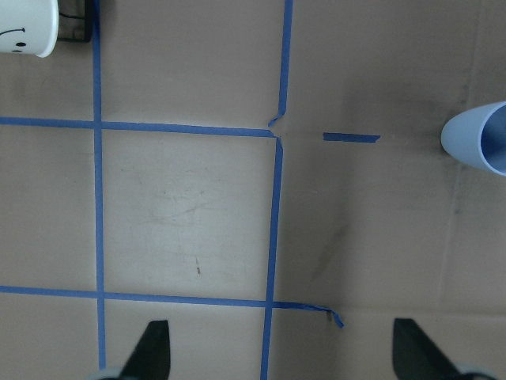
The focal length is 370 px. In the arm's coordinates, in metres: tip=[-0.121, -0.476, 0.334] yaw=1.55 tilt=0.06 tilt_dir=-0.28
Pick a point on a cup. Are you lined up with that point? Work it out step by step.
Cup: pixel (28, 21)
Going straight down, the gripper lands at: (268, 192)
Offset right in the picture ≈ -0.229 m
Offset up in the picture ≈ 0.186 m
Picture right, in the arm's axes = (cos(yaw), sin(yaw)) = (cos(1.55), sin(1.55)) = (0.021, 1.000)
Picture up, in the arm's axes = (-sin(yaw), cos(yaw)) = (-1.000, 0.021)
Move = offset right × picture right + offset up × picture up = -0.229 × (0.021, 1.000) + 0.186 × (-1.000, 0.021) = (-0.191, -0.225) m
New position = tip + move = (-0.121, -0.476) + (-0.191, -0.225) = (-0.312, -0.701) m
Length of the move = √((-0.191)² + (-0.225)²) = 0.295 m
Lined up (within 0.02 m)? 0.295 ≥ 0.02, so no
